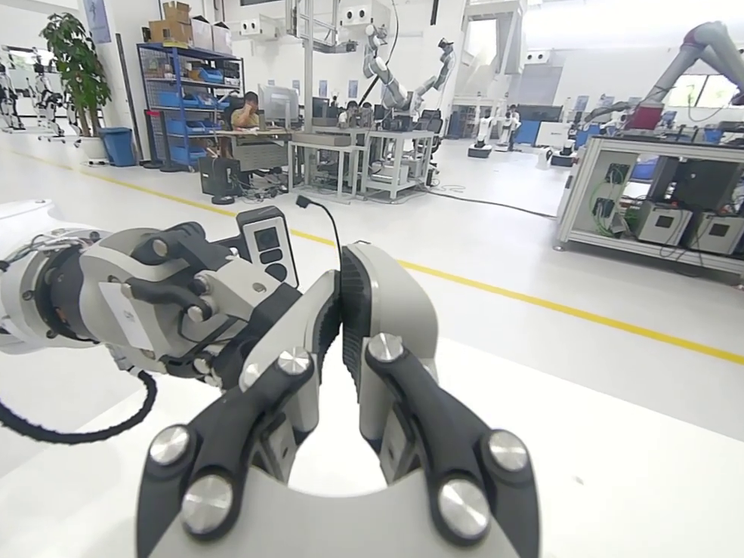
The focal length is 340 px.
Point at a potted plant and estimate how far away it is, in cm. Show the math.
Pixel: (69, 42)
Edges: (65, 90), (105, 75)
Apparent size = sqrt((105 - 65)^2 + (90 - 75)^2) = 43 px
Actual size ≈ 55.5 cm
Depth = focal length * actual size / apparent size = 340 * 55.5 / 43 = 438.8 cm
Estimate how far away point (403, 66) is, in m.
5.811
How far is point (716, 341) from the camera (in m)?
1.787
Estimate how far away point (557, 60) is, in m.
6.078
